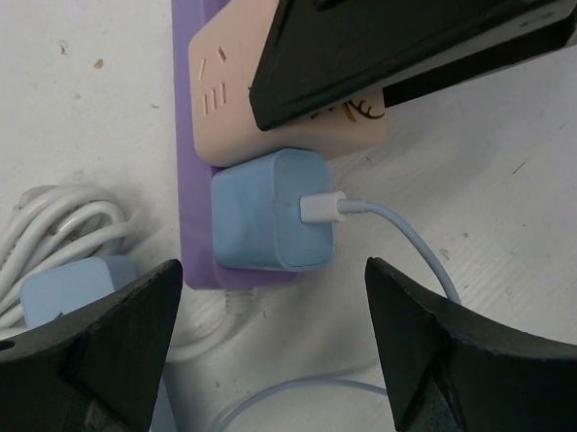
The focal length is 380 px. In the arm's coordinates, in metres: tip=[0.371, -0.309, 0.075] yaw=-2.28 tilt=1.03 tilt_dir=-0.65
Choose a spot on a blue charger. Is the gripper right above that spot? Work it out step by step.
Blue charger: pixel (260, 233)
Going straight down, the gripper lands at: (274, 265)
Error right in the picture ≈ -0.003 m
Error up in the picture ≈ 0.011 m
Picture right, in the arm's axes = (cos(yaw), sin(yaw)) = (cos(-2.28), sin(-2.28)) = (-0.651, -0.759)
Picture up, in the arm's axes = (-sin(yaw), cos(yaw)) = (0.759, -0.651)
Move = error right × picture right + error up × picture up = -0.003 × (-0.651, -0.759) + 0.011 × (0.759, -0.651) = (0.010, -0.005) m
New position = tip + move = (0.371, -0.309) + (0.010, -0.005) = (0.381, -0.314) m
Length of the move = √(0.010² + (-0.005)²) = 0.011 m
Lined up (within 0.02 m)? 0.011 < 0.02, so yes
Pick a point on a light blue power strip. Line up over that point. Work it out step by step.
Light blue power strip: pixel (59, 291)
Going straight down, the gripper lands at: (274, 265)
Error right in the picture ≈ -0.097 m
Error up in the picture ≈ -0.011 m
Picture right, in the arm's axes = (cos(yaw), sin(yaw)) = (cos(-2.28), sin(-2.28)) = (-0.651, -0.759)
Picture up, in the arm's axes = (-sin(yaw), cos(yaw)) = (0.759, -0.651)
Move = error right × picture right + error up × picture up = -0.097 × (-0.651, -0.759) + (-0.011) × (0.759, -0.651) = (0.055, 0.081) m
New position = tip + move = (0.371, -0.309) + (0.055, 0.081) = (0.426, -0.228) m
Length of the move = √(0.055² + 0.081²) = 0.098 m
Already lined up (within 0.02 m)? 0.098 ≥ 0.02, so no
